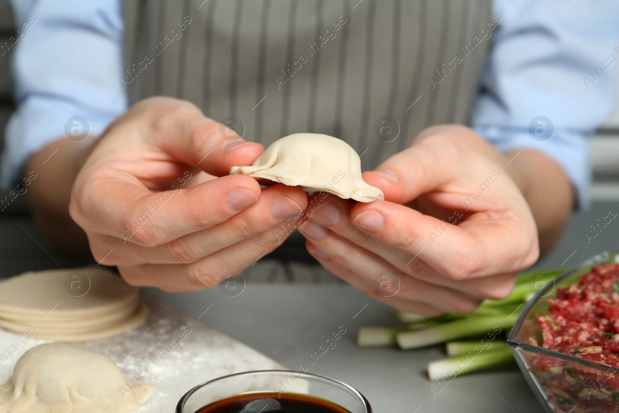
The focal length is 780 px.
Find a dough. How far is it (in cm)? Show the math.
Pixel: (313, 167)
Opposite edges: (233, 167), (381, 191)
Apparent span = √((381 - 233)² + (191 - 167)²) = 150 px
Real span ≈ 7.2 cm
Depth = focal length · real span / apparent span = 780 · 7.2 / 150 = 37.4 cm
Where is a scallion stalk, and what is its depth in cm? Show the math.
Pixel: (454, 331)
Opposite edges: (397, 341), (516, 317)
Apparent span = √((516 - 397)² + (341 - 317)²) = 121 px
Real span ≈ 7.0 cm
Depth = focal length · real span / apparent span = 780 · 7.0 / 121 = 45.1 cm
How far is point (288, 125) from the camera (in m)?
0.60
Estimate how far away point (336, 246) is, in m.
0.40
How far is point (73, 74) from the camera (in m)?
0.61
